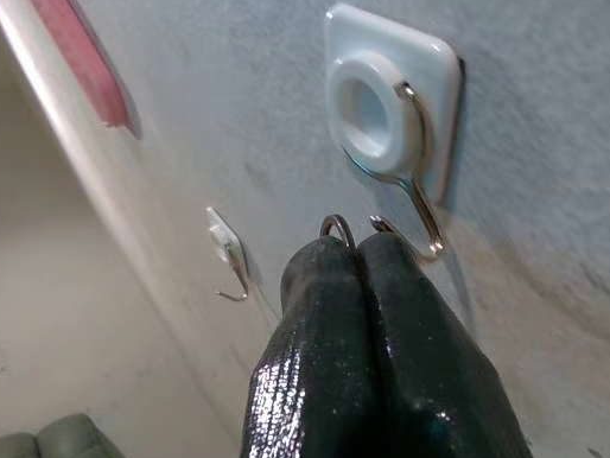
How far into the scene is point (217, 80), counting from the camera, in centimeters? The camera is separated from point (217, 80) by 20.0 centimeters.
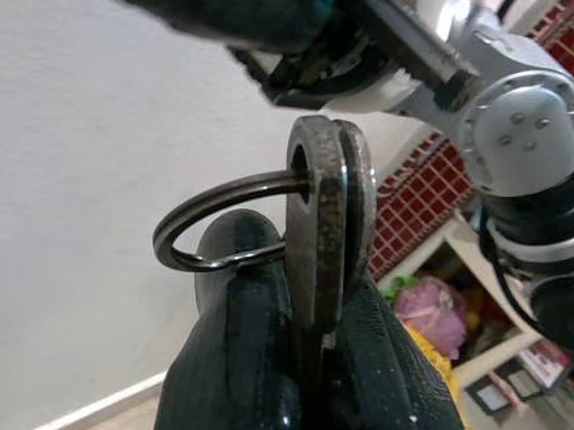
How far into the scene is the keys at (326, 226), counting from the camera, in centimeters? The camera is separated from the keys at (326, 226) by 6.3 centimeters.
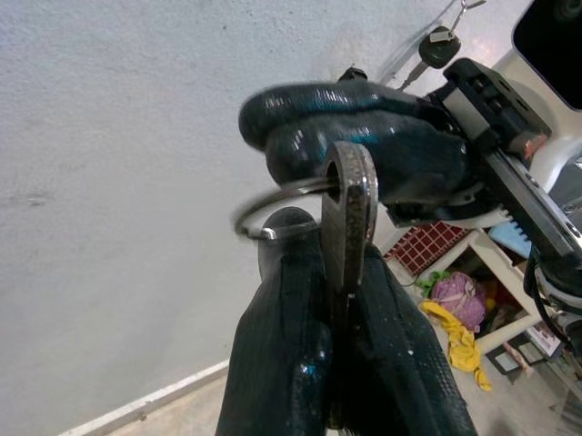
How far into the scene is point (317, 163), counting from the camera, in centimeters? The camera is separated from point (317, 163) by 7.9 centimeters.
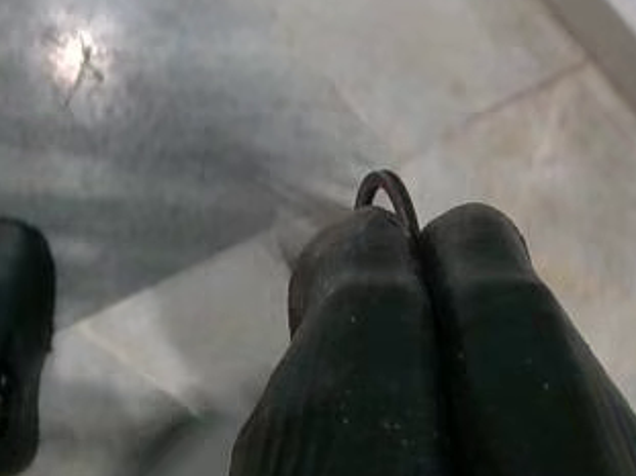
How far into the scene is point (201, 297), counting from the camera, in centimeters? The camera is separated from point (201, 297) by 62.6 centimeters.
